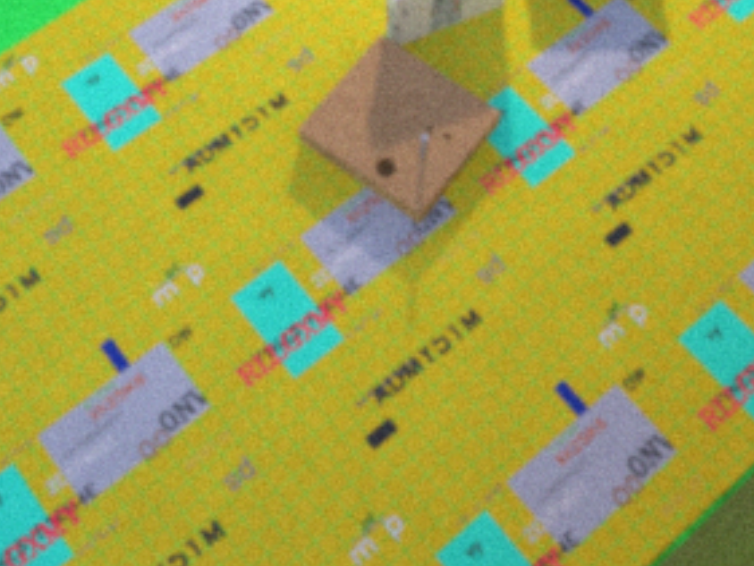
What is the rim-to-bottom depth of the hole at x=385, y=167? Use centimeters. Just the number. 1.3
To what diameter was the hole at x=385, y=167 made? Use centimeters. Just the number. 1.6
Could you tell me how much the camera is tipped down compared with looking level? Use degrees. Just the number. 74
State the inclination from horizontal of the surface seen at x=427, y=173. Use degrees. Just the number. 1
